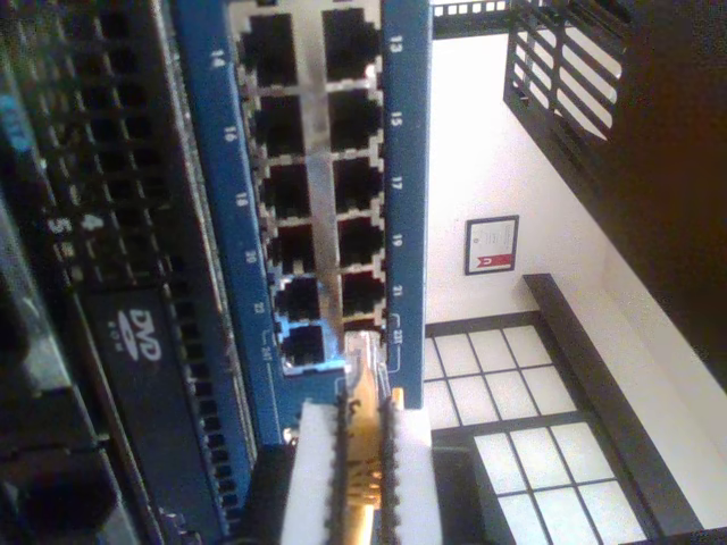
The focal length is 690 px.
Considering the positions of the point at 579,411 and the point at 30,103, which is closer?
the point at 30,103

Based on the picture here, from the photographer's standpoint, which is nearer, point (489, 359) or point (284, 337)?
point (284, 337)

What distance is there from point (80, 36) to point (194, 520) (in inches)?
4.90

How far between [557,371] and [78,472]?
14.390 ft

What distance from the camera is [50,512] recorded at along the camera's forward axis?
0.167 meters

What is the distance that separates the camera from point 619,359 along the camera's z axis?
4406mm

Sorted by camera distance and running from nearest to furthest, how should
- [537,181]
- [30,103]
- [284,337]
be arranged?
[30,103] → [284,337] → [537,181]

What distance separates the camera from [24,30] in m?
0.104

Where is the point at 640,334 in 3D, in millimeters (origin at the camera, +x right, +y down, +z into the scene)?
(1759, 423, 4562)

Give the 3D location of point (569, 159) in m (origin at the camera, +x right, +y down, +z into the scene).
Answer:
(0.134, -0.075, 0.470)

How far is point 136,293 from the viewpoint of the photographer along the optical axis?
0.444ft

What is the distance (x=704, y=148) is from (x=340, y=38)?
0.799ft

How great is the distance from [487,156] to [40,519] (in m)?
4.223

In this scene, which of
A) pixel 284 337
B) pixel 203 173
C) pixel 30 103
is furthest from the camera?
pixel 284 337

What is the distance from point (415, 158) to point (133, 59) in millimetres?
56

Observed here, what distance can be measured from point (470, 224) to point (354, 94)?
4478 mm

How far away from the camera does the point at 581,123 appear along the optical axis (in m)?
0.446

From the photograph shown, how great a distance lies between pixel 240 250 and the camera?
146mm

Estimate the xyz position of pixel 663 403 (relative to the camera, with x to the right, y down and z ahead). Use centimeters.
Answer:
(169.8, 77.8, 405.1)

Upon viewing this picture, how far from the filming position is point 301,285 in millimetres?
157

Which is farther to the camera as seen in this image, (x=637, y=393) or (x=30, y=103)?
(x=637, y=393)

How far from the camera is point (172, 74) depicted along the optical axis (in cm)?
11.3

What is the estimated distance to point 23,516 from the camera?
0.545ft
